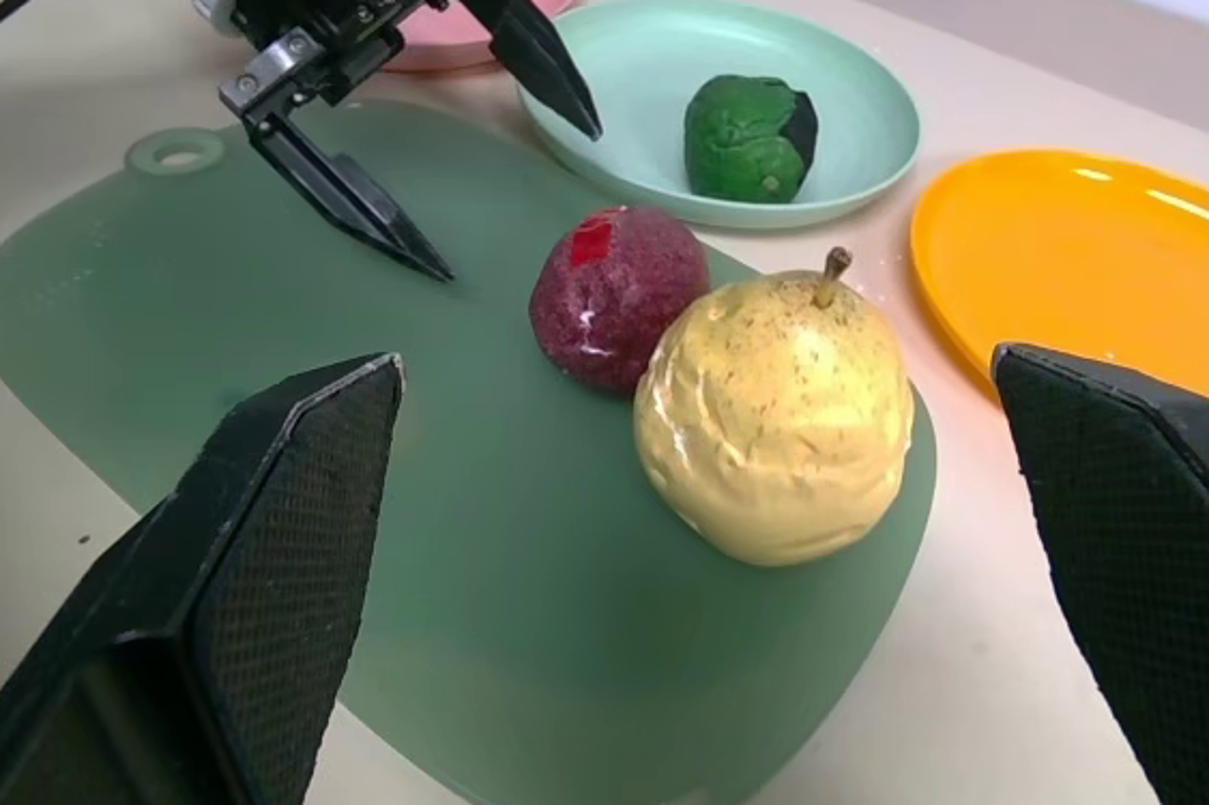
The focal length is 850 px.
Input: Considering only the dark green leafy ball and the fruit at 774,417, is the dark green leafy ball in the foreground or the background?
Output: the background
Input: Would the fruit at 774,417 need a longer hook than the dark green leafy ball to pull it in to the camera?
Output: no
